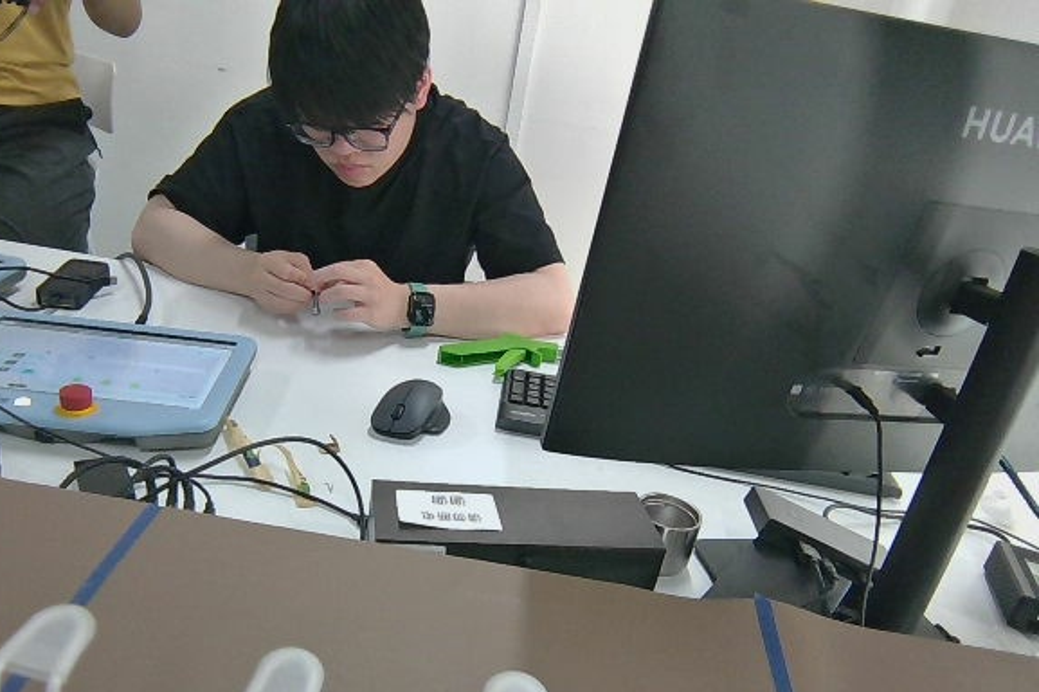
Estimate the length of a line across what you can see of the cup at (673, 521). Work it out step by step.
Physical size ≈ 6.7 cm
Edges: (667, 493), (684, 567)
Size in the image = √((684 − 667)² + (567 − 493)²) = 76 px
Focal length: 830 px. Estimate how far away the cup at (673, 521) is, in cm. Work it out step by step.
Distance from the camera = focal length × physical size / size in the image = 830 × 6.7 / 76 = 73.2 cm
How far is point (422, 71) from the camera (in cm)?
101.3
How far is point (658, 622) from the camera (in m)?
0.51
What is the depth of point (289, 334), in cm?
105.5
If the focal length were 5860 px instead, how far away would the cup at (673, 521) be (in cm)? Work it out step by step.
Distance from the camera = focal length × physical size / size in the image = 5860 × 6.7 / 76 = 516.6 cm
